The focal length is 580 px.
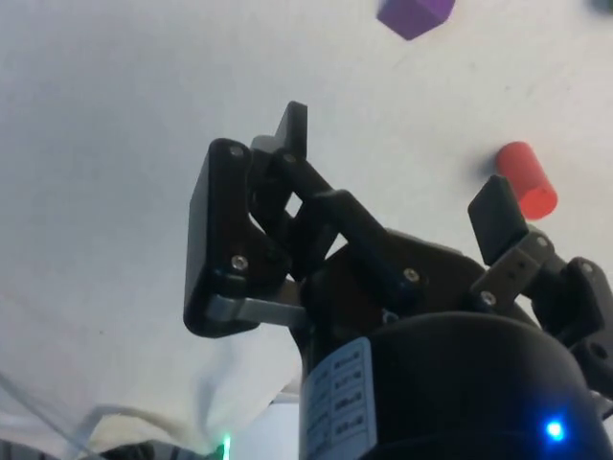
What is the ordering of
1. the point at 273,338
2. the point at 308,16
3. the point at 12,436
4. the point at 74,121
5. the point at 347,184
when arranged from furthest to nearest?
the point at 12,436
the point at 273,338
the point at 347,184
the point at 74,121
the point at 308,16

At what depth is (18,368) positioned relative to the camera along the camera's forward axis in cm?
61.1

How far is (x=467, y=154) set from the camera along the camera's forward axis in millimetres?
458

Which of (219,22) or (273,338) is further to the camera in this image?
(273,338)

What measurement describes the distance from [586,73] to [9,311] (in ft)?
1.760

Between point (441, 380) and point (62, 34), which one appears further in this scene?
point (62, 34)

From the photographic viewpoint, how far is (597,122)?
17.41 inches

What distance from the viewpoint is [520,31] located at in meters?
0.396

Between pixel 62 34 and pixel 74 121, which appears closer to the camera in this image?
pixel 62 34

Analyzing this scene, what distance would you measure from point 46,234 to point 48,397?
232mm

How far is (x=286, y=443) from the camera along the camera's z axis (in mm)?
694

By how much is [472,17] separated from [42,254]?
39.7 cm

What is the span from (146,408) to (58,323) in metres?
0.153

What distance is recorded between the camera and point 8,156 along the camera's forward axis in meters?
0.451

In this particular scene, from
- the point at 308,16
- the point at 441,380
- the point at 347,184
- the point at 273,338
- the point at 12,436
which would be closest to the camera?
the point at 441,380

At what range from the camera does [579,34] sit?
39.8 cm

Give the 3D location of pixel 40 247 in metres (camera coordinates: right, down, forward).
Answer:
(-0.232, 0.006, 0.510)

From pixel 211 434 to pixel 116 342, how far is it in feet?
0.556

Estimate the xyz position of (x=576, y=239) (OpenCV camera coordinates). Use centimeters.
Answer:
(23.5, -0.1, 51.6)

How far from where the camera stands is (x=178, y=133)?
44.1 centimetres

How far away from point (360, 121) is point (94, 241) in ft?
0.826

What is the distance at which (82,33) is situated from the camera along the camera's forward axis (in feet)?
1.285

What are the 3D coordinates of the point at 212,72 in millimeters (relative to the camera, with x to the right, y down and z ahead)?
(-67, -118, 410)
